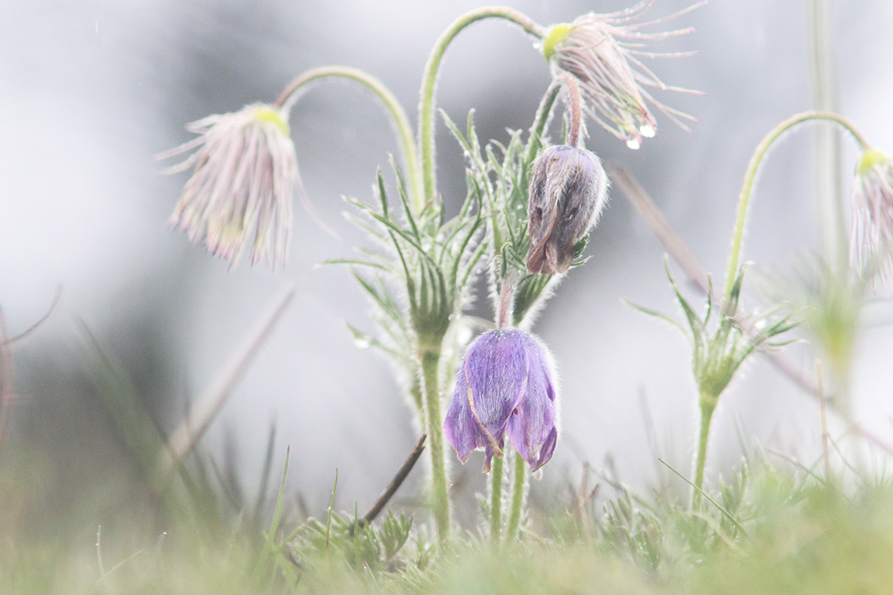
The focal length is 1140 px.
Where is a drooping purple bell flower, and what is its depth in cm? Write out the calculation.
Position in the image: (504, 399)
Edges: (488, 470), (508, 331)
Apparent span = sqrt((508 - 488)^2 + (470 - 331)^2) = 140 px
True span ≈ 3.5 cm
Distance = focal length * true span / apparent span = 1140 * 3.5 / 140 = 28.5 cm
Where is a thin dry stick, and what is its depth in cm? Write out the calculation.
Position in the image: (220, 388)
Edges: (156, 477), (292, 286)
Apparent span = sqrt((292 - 156)^2 + (477 - 286)^2) = 234 px
True span ≈ 7.8 cm
Distance = focal length * true span / apparent span = 1140 * 7.8 / 234 = 38.0 cm
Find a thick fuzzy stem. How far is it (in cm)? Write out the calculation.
Position in the image: (436, 444)
Edges: (429, 352), (443, 544)
Apparent span = sqrt((443 - 429)^2 + (544 - 352)^2) = 193 px
True span ≈ 5.3 cm
Distance = focal length * true span / apparent span = 1140 * 5.3 / 193 = 31.3 cm
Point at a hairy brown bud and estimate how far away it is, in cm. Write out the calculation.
Position in the image: (562, 205)
Edges: (544, 274), (577, 149)
Apparent span = sqrt((577 - 544)^2 + (274 - 149)^2) = 129 px
True span ≈ 3.2 cm
Distance = focal length * true span / apparent span = 1140 * 3.2 / 129 = 28.3 cm
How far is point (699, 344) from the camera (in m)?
0.316
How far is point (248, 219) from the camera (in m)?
0.328
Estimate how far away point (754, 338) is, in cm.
31.1
